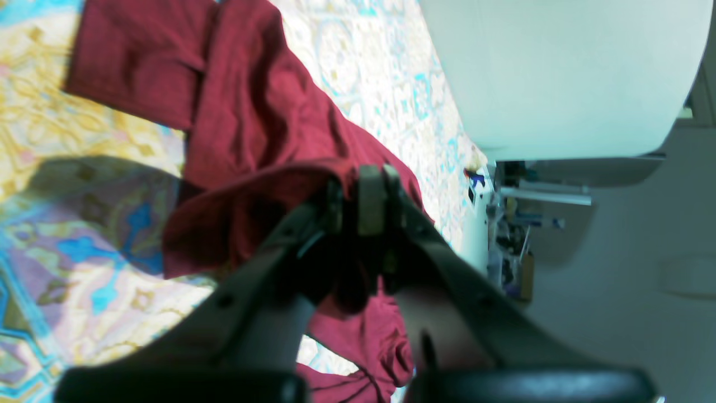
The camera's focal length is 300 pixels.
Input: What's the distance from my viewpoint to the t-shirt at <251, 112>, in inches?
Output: ~9.8 in
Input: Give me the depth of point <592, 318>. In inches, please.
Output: ~67.1 in
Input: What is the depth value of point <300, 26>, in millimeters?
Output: ~302 mm
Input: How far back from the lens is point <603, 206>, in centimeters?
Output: ~171.9 cm
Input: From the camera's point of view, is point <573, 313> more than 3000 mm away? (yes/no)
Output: no
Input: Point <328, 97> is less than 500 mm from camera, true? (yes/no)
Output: yes
